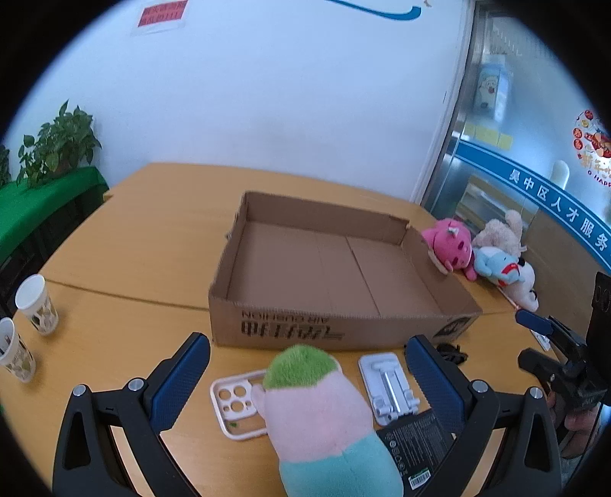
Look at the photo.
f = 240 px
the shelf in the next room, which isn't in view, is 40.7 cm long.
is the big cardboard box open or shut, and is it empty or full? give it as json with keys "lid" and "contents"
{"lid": "open", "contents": "empty"}

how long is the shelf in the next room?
the shelf in the next room is 40.7 cm long.

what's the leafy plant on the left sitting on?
a green-covered table

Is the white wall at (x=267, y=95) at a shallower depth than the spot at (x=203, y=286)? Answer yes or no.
No.

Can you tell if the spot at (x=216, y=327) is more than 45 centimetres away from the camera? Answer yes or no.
No.

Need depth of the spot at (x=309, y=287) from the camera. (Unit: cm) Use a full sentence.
The z-distance from the camera to the spot at (x=309, y=287) is 41.8 centimetres.

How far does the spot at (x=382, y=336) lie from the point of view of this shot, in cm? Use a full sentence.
The spot at (x=382, y=336) has a depth from the camera of 30.9 centimetres.

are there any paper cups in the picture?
yes, on the left

